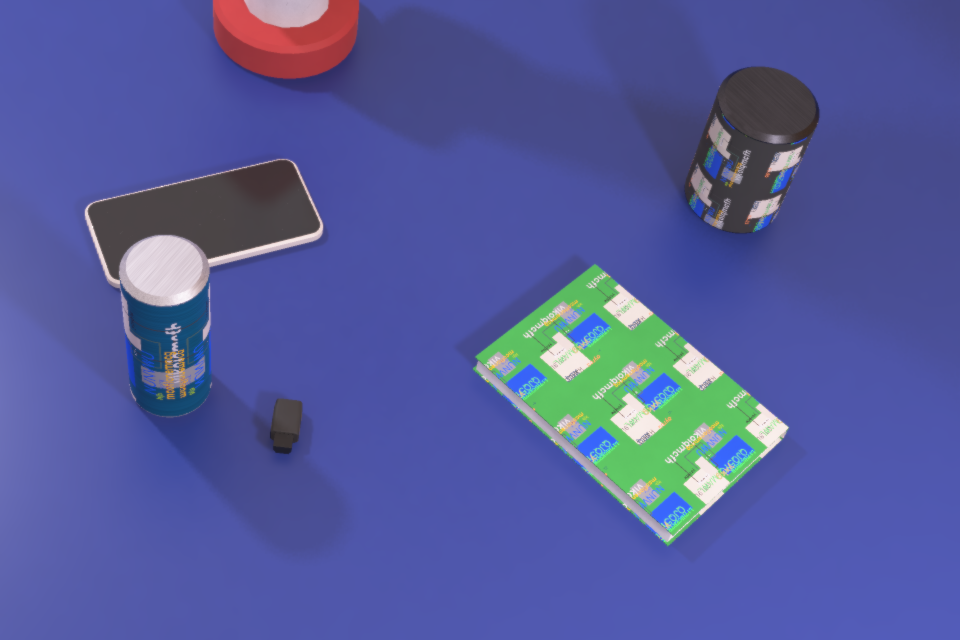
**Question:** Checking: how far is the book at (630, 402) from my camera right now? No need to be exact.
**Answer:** ~107 centimeters

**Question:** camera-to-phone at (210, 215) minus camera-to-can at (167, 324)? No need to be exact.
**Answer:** ~18 centimeters

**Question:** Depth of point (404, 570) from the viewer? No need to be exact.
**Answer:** ~100 centimeters

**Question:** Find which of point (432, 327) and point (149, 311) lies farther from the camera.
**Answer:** point (432, 327)

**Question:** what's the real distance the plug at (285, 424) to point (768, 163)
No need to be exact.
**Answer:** ~39 centimeters

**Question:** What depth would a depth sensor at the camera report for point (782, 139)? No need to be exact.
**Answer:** ~110 centimeters

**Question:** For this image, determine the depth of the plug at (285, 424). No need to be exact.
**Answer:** ~103 centimeters

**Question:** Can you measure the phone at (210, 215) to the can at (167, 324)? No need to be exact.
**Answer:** ~20 centimeters

